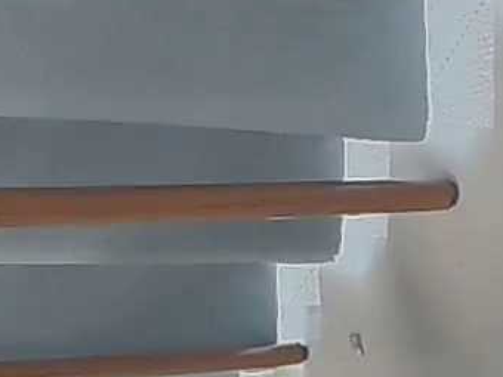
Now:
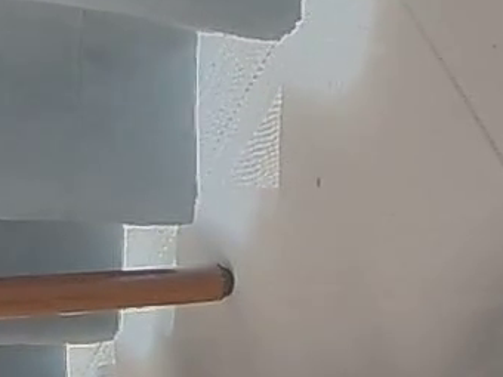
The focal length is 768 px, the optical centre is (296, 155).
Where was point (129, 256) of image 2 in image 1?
[355, 170]
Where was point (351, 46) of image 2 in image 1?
out of view
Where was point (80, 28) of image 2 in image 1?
out of view
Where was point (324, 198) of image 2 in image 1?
out of view
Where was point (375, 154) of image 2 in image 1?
out of view
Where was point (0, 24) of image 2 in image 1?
out of view
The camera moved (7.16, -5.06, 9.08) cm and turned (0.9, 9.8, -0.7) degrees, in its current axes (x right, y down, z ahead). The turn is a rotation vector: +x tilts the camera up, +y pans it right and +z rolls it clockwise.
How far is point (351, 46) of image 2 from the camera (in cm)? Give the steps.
Match in image 1: out of view, so can't triangulate
Estimated depth ≈ 46.8 cm
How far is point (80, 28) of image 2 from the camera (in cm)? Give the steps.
Match in image 1: out of view, so can't triangulate
Estimated depth ≈ 50.5 cm
